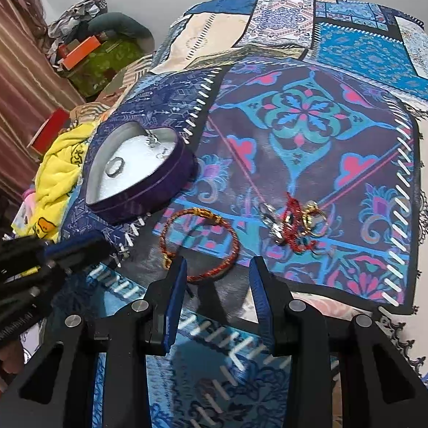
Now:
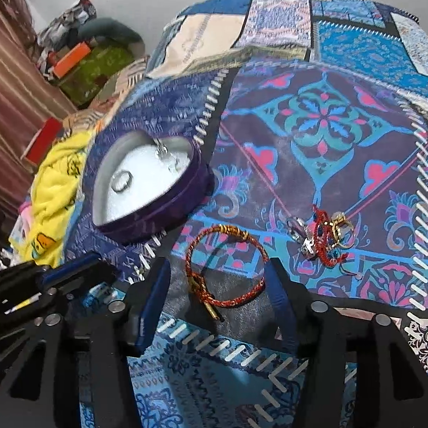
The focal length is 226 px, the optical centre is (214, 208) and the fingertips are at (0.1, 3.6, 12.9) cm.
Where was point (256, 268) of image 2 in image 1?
[226, 249]
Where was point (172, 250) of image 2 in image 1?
[153, 229]
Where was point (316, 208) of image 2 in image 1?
[290, 196]
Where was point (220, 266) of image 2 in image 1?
[195, 245]
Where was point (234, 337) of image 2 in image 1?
[201, 313]
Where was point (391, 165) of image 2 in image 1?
[368, 159]
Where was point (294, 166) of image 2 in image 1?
[272, 156]
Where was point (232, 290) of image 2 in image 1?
[204, 268]
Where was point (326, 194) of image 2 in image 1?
[301, 184]
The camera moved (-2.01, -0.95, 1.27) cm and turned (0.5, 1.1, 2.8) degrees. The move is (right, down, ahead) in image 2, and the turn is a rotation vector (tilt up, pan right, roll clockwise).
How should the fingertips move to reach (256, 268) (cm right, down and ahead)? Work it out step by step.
In image 1: (226, 249)
Lens distortion: small
With the camera's turn undone = (226, 249) rotated by (-0.5, -1.1, -2.8) degrees = (224, 250)
Disparity in x = 224 - 256 = -32 px
Pixels from centre = 224 - 214 = 10 px
Depth = (focal length * move right - pixels from centre * move ahead) / disparity = (226 * (-2.01) - 10 * 1.27) / (-32) = (-454.26 - 12.7) / (-32) = -466.96 / (-32) = 14.6 cm
Right of the camera: about 2.8 cm
Down from the camera: about 4.0 cm
Offset = (right, down, depth) - fingertips = (2.8, 4.0, 14.6) - (0.1, 3.6, 12.9) = (2.7, 0.4, 1.7) cm
Is that point where the fingertips would close? no
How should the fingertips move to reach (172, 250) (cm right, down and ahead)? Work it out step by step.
In image 1: (153, 229)
Lens distortion: small
With the camera's turn undone = (153, 229) rotated by (-0.5, -1.1, -2.8) degrees = (149, 234)
Disparity in x = 149 - 172 = -23 px
Pixels from centre = 149 - 214 = -65 px
Depth = (focal length * move right - pixels from centre * move ahead) / disparity = (226 * (-2.01) - (-65) * 1.27) / (-23) = (-454.26 - (-82.55)) / (-23) = -371.71 / (-23) = 16.2 cm
Right of the camera: about -3.2 cm
Down from the camera: about 3.1 cm
Offset = (right, down, depth) - fingertips = (-3.2, 3.1, 16.2) - (0.1, 3.6, 12.9) = (-3.3, -0.5, 3.3) cm
Is that point where the fingertips would close? no
